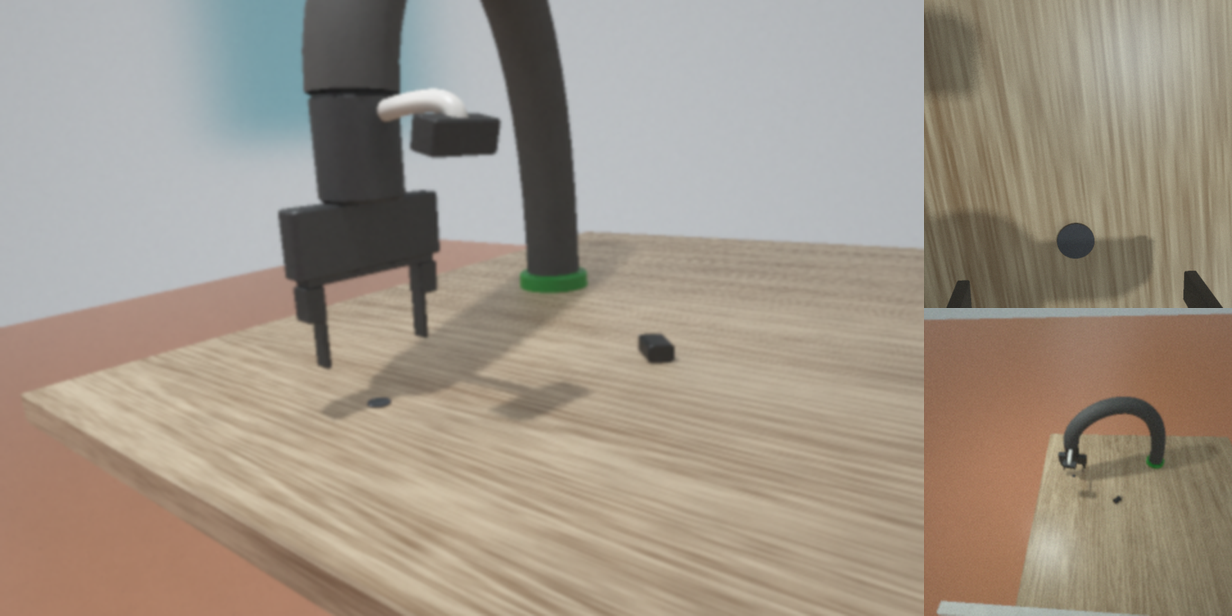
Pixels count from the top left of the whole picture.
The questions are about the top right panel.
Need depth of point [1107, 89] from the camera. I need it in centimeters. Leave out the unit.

19.0

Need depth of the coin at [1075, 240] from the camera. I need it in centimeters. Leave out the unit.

20.5

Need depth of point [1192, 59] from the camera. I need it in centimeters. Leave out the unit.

19.0

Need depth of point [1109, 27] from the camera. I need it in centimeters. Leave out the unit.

18.3

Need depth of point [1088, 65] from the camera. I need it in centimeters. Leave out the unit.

18.6

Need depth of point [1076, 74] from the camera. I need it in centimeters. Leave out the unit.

18.7

